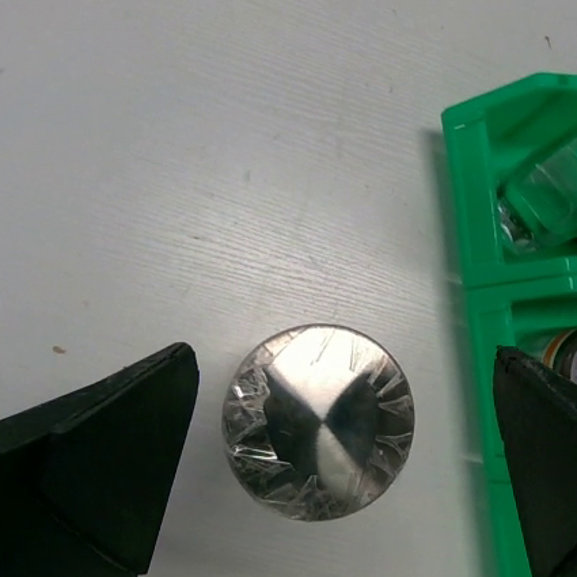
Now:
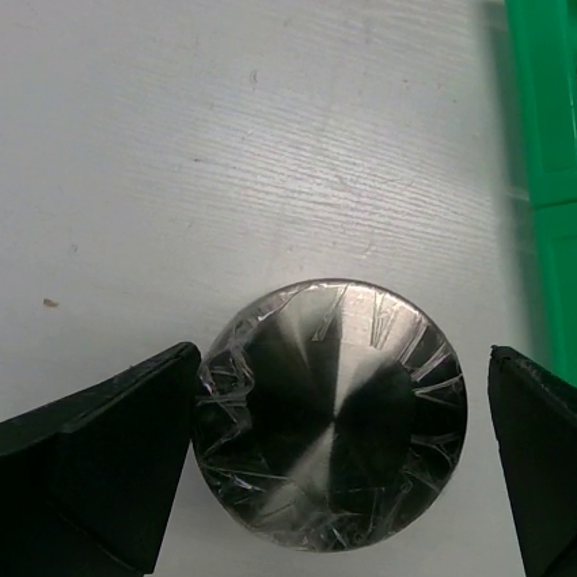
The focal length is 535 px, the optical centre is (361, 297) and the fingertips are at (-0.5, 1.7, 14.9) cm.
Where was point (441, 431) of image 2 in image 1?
[396, 433]
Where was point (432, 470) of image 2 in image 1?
[390, 461]
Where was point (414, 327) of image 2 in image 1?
[379, 360]
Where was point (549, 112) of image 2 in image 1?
[476, 217]
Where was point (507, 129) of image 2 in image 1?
[445, 228]
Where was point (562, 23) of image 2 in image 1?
[485, 154]
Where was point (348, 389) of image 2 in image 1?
[333, 400]
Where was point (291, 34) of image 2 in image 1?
[279, 145]
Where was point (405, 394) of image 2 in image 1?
[372, 406]
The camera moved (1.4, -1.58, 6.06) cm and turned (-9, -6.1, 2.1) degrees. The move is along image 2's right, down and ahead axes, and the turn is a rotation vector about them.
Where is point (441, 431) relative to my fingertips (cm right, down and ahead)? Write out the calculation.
Match in image 1: (396, 433)
Lens distortion: small
Corrected for the turn = (396, 433) rotated by (9, 6.1, -2.1) degrees = (456, 345)
Parallax in y = 345 - 431 = -86 px
Pixels from centre = 345 - 297 = 48 px
Depth = (focal length * move down - pixels from centre * move ahead) / parallax = (535 * (-1.58) - 48 * 6.06) / (-86) = (-845.3 - 290.88) / (-86) = -1136.18 / (-86) = 13.2 cm
Right of the camera = (x - centre x) * depth / focal length = (441 - 361) * 13.2 / 535 = 2.0 cm
Down from the camera = (y - centre y) * depth / focal length = (431 - 297) * 13.2 / 535 = 3.3 cm
From the fingertips = (right, down, depth) - fingertips = (2.0, 3.3, 13.2) - (-0.5, 1.7, 14.9) = (2.5, 1.6, -1.7) cm
Between the fingers? maybe
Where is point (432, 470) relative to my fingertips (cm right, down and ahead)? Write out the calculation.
Match in image 1: (390, 461)
Lens distortion: small
Corrected for the turn = (390, 461) rotated by (9, 6.1, -2.1) degrees = (450, 372)
Parallax in y = 372 - 470 = -98 px
Pixels from centre = 372 - 297 = 75 px
Depth = (focal length * move down - pixels from centre * move ahead) / parallax = (535 * (-1.58) - 75 * 6.06) / (-98) = (-845.3 - 454.5) / (-98) = -1299.8 / (-98) = 13.3 cm
Right of the camera = (x - centre x) * depth / focal length = (432 - 361) * 13.3 / 535 = 1.8 cm
Down from the camera = (y - centre y) * depth / focal length = (470 - 297) * 13.3 / 535 = 4.3 cm
From the fingertips = (right, down, depth) - fingertips = (1.8, 4.3, 13.3) - (-0.5, 1.7, 14.9) = (2.3, 2.6, -1.6) cm
Between the fingers? maybe
